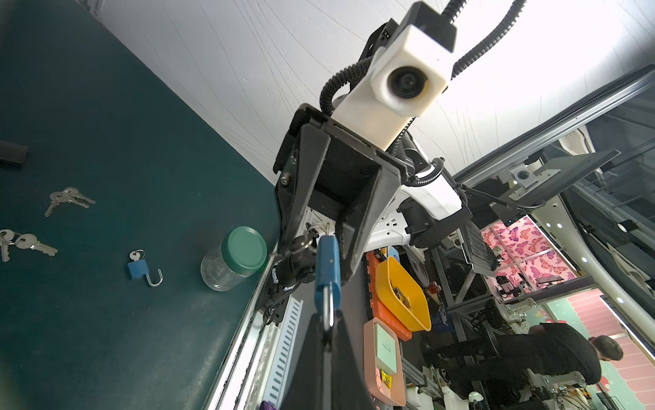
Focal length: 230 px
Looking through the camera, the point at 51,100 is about 16.1 inches away.
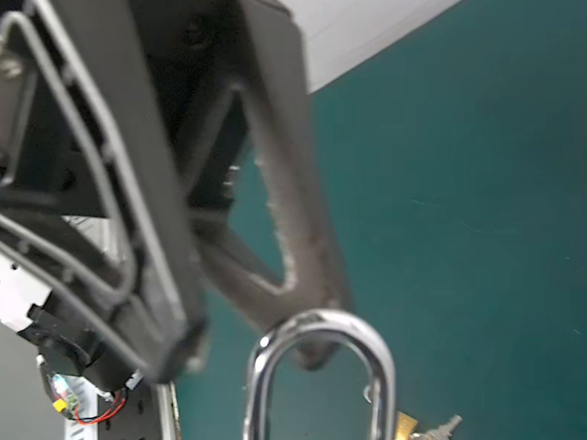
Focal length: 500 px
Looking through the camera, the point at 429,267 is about 18.9 inches away.
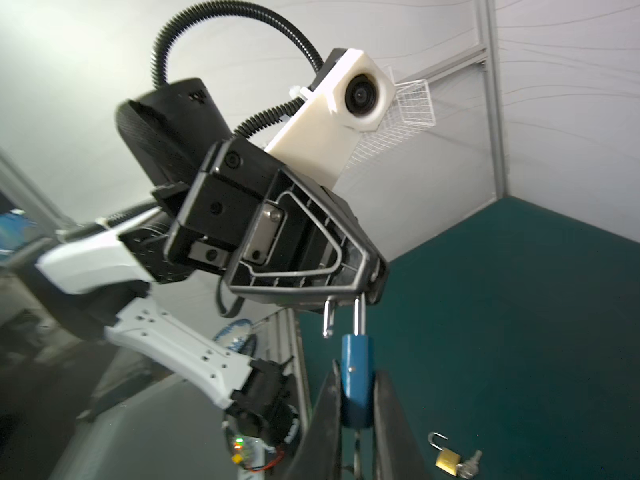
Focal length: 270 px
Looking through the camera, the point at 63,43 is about 20.5 inches away.
